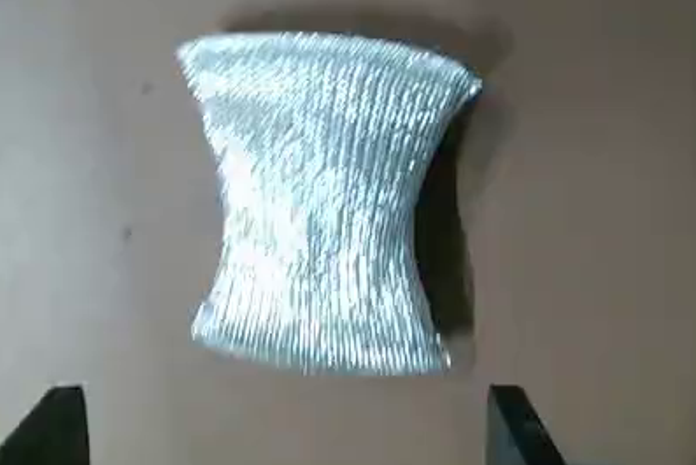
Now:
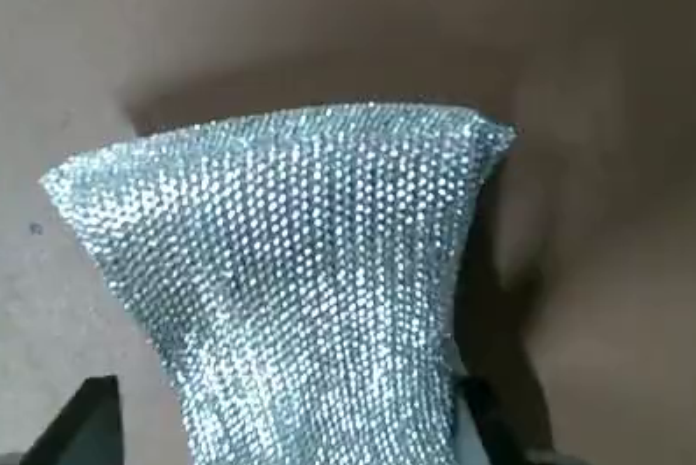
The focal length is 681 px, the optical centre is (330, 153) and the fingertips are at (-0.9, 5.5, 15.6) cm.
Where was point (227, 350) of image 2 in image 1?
[267, 182]
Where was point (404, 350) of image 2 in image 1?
[383, 207]
